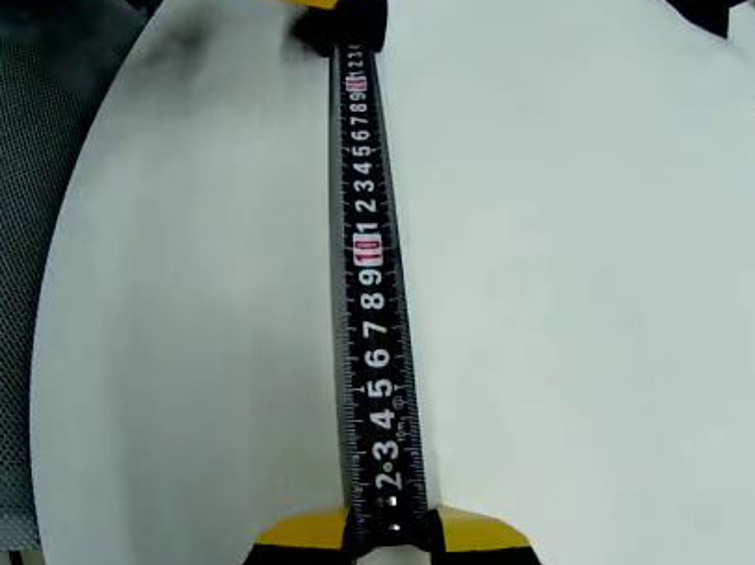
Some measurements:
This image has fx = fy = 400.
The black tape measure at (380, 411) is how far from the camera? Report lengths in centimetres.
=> 12.1
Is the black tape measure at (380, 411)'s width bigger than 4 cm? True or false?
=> false
